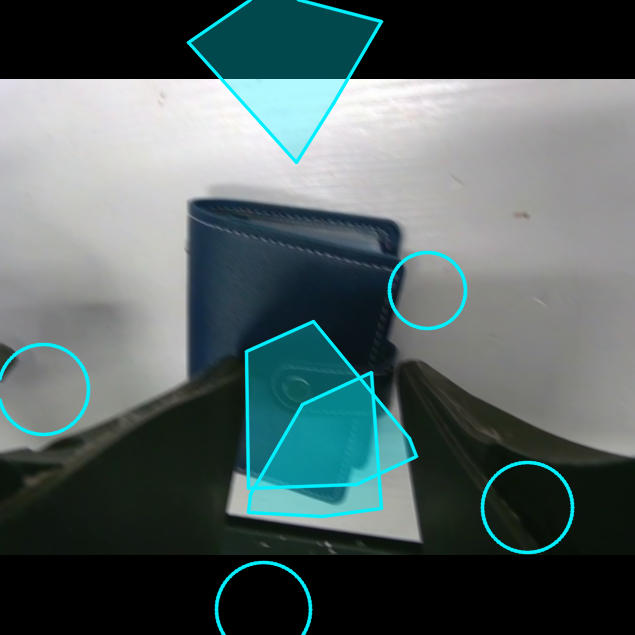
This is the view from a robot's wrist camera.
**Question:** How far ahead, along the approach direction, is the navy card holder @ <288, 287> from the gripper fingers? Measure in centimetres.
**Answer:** 1.4 cm.

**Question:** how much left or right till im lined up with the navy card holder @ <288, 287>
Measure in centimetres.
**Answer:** Left: 1.1 cm.

